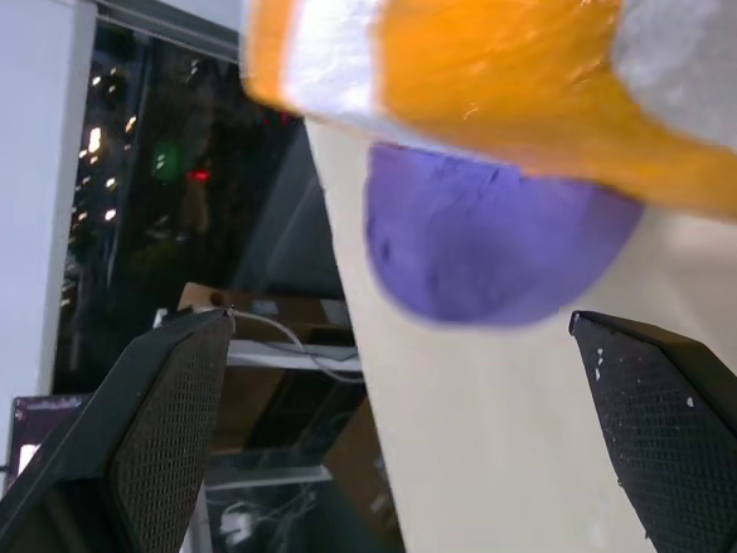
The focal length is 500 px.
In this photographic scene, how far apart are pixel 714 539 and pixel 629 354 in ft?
0.095

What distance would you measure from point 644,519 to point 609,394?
0.021 metres

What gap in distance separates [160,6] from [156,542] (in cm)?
93.0

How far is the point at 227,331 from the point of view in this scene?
99 mm

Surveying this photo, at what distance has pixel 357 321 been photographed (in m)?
0.284

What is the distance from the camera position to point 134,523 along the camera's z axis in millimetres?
59

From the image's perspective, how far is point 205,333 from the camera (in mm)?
87

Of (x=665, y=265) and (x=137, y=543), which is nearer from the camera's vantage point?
(x=137, y=543)

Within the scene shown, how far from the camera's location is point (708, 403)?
0.065m

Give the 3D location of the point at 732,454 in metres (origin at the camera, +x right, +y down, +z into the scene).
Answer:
(0.045, 0.022, 0.061)

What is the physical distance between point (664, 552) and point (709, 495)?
16mm

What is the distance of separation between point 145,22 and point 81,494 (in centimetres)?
93.4

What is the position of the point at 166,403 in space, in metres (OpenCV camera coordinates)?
(-0.029, 0.018, 0.070)

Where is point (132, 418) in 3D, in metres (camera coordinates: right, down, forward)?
(-0.030, 0.018, 0.062)

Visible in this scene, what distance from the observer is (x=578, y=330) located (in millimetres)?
101

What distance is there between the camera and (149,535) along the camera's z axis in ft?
0.207

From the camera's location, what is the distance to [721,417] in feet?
0.206

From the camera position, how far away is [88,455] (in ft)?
0.184
